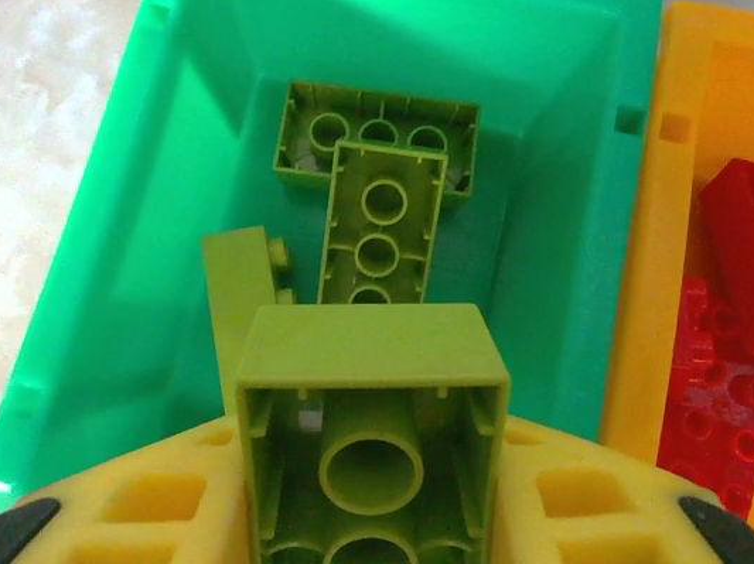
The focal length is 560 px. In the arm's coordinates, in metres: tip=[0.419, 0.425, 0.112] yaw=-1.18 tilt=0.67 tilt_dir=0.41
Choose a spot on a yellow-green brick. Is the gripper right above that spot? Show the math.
Yellow-green brick: at (361, 359)
Where the gripper would land: (359, 440)
Gap right in the image ≈ 0.001 m
Gap up in the image ≈ 0.014 m
Image right, in the arm's axes = (cos(yaw), sin(yaw)) = (cos(-1.18), sin(-1.18)) = (0.381, -0.925)
Image up, in the arm's axes = (-sin(yaw), cos(yaw)) = (0.925, 0.381)
Move = gap right × image right + gap up × image up = 0.001 × (0.381, -0.925) + 0.014 × (0.925, 0.381) = (0.013, 0.004) m
Goal = tip + move = (0.419, 0.425) + (0.013, 0.004) = (0.432, 0.429) m
Length of the move = √(0.013² + 0.004²) = 0.014 m
Lined up (within 0.02 m)? 0.014 < 0.02, so yes
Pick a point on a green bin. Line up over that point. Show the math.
Green bin: at (171, 183)
Where the gripper would land: (359, 440)
Gap right in the image ≈ -0.048 m
Gap up in the image ≈ 0.058 m
Image right, in the arm's axes = (cos(yaw), sin(yaw)) = (cos(-1.18), sin(-1.18)) = (0.381, -0.925)
Image up, in the arm's axes = (-sin(yaw), cos(yaw)) = (0.925, 0.381)
Move = gap right × image right + gap up × image up = -0.048 × (0.381, -0.925) + 0.058 × (0.925, 0.381) = (0.035, 0.066) m
Goal = tip + move = (0.419, 0.425) + (0.035, 0.066) = (0.454, 0.491) m
Length of the move = √(0.035² + 0.066²) = 0.075 m
Lined up before the move (within 0.02 m)? 0.075 ≥ 0.02, so no
